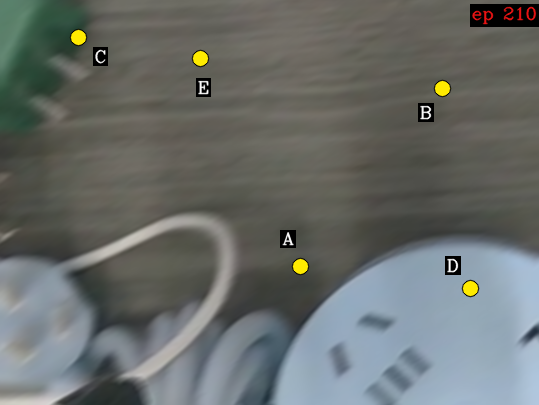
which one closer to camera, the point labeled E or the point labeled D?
The point labeled D

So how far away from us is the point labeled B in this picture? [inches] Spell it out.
Nine inches

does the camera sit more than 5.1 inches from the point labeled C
Yes

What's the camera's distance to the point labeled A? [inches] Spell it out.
Nine inches

